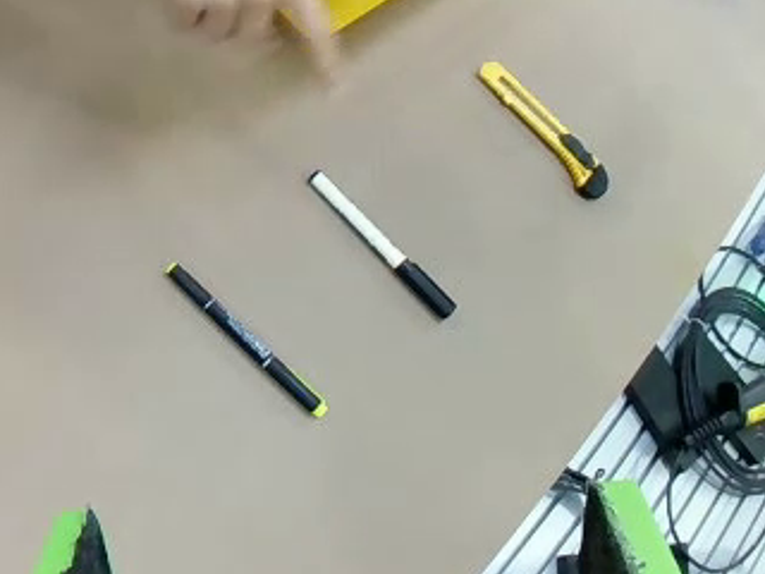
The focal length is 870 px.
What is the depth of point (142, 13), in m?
0.616
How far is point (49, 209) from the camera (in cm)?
53.7
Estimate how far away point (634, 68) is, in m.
0.774
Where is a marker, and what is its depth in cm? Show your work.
Pixel: (400, 264)
Endpoints: (311, 175), (450, 314)
Size in the image = √((450 − 311)² + (314 − 175)²) = 197 px
True size ≈ 13.7 cm
Depth = focal length × true size / size in the image = 870 × 13.7 / 197 = 60.5 cm
